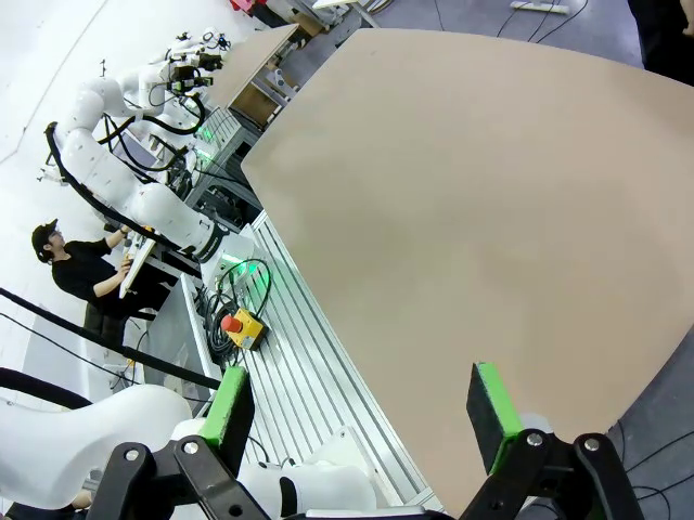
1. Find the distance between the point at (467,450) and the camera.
38.0 cm
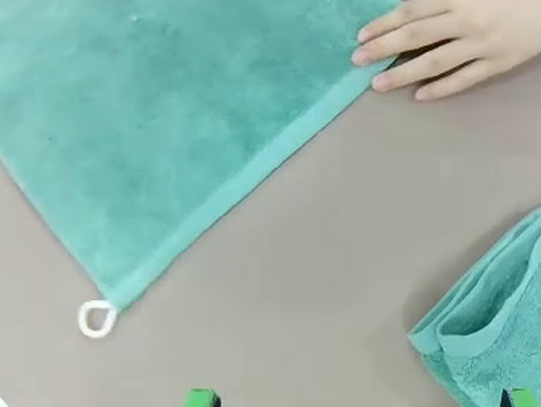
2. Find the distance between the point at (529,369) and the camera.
36.8 cm
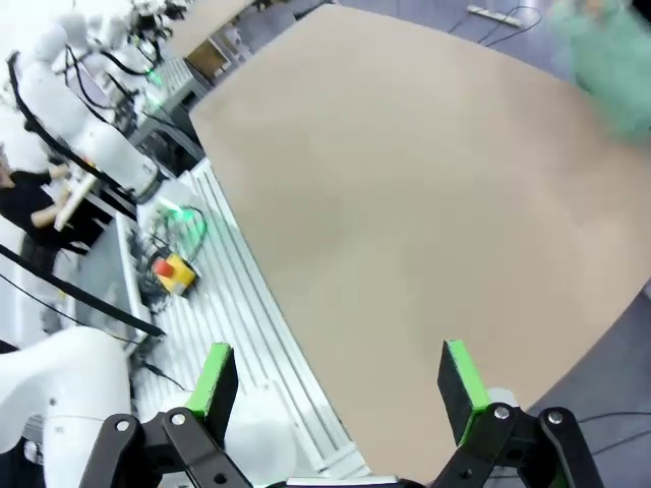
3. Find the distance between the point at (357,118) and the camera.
67.1 cm
